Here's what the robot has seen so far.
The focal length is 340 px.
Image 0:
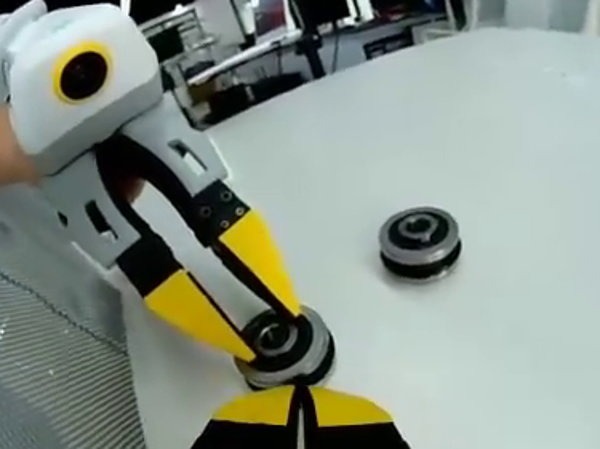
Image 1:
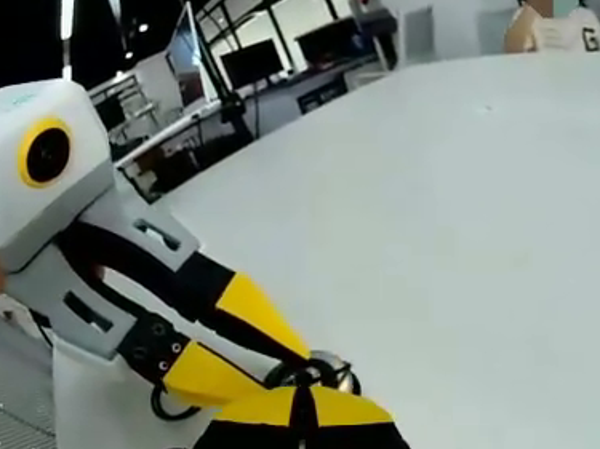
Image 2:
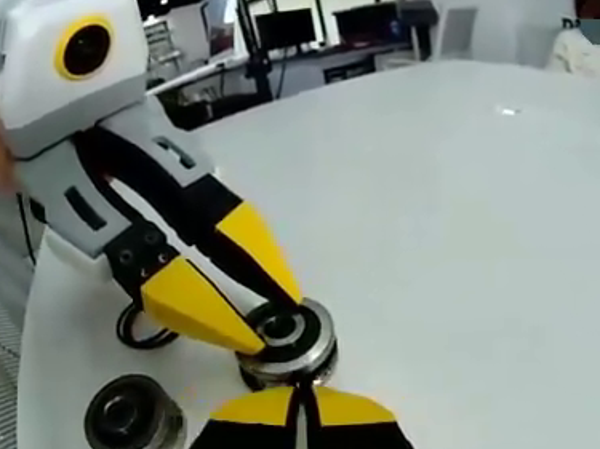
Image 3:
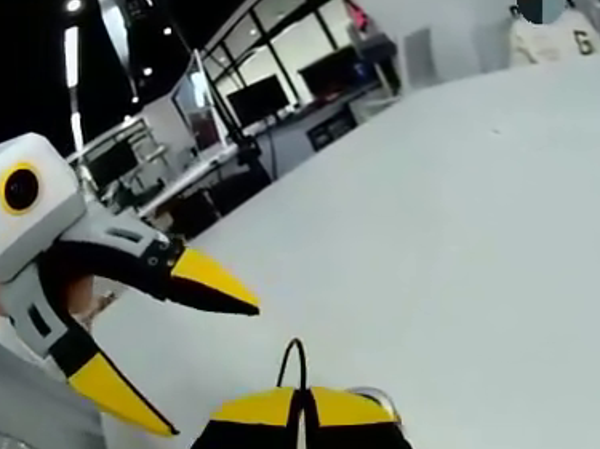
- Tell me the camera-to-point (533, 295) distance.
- About 165 millimeters
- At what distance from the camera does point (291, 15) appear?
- About 3208 millimeters
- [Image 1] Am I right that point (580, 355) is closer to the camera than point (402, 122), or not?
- Yes
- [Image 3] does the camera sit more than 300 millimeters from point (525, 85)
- Yes
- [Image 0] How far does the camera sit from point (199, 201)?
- About 143 millimeters
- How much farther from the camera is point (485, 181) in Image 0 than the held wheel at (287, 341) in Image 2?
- 75 millimeters
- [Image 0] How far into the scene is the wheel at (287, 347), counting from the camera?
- About 132 millimeters
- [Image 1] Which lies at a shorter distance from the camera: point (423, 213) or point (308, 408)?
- Point (308, 408)
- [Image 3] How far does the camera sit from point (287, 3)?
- About 3153 millimeters
